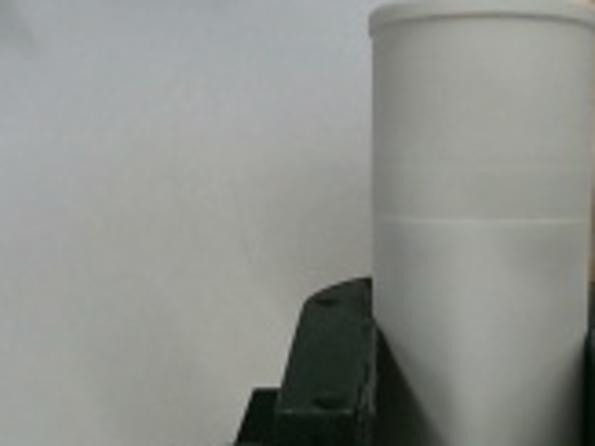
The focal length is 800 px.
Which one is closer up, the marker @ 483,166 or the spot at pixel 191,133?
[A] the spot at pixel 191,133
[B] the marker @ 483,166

[B]

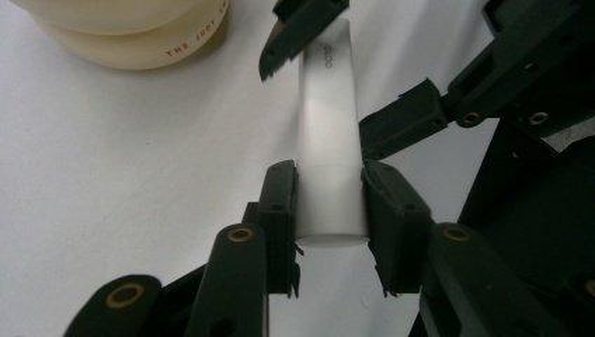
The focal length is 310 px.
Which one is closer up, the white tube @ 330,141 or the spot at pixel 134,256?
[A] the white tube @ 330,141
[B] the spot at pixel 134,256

[A]

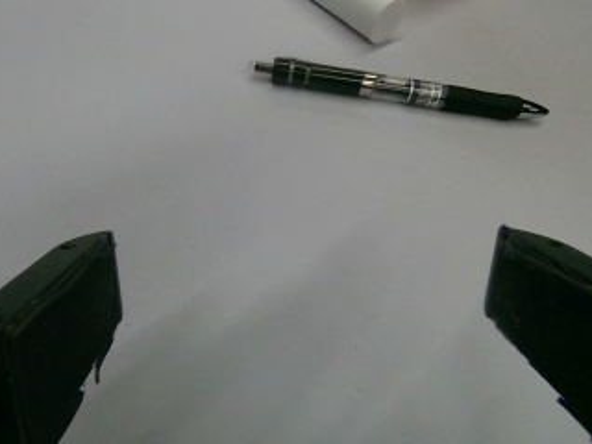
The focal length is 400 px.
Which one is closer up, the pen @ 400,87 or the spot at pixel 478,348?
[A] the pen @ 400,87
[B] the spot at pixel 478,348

[B]

